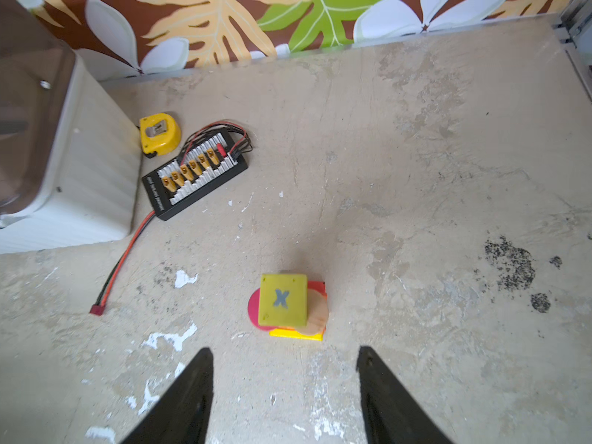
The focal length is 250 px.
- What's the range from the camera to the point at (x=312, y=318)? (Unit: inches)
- It's about 7.0 inches away.
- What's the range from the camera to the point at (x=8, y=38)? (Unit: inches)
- It's about 7.9 inches away.
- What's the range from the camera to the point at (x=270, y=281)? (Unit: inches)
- It's about 6.2 inches away.
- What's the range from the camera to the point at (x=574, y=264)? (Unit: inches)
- It's about 11.3 inches away.
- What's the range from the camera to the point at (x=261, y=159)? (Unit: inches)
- It's about 14.1 inches away.
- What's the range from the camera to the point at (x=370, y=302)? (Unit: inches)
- It's about 11.5 inches away.
